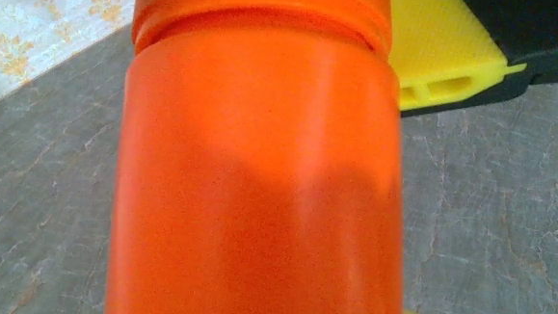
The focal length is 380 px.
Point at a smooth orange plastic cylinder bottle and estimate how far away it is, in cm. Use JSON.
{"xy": [254, 293], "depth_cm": 5.4}
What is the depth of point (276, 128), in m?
0.056
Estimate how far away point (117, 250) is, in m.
0.063
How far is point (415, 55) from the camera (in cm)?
8.8
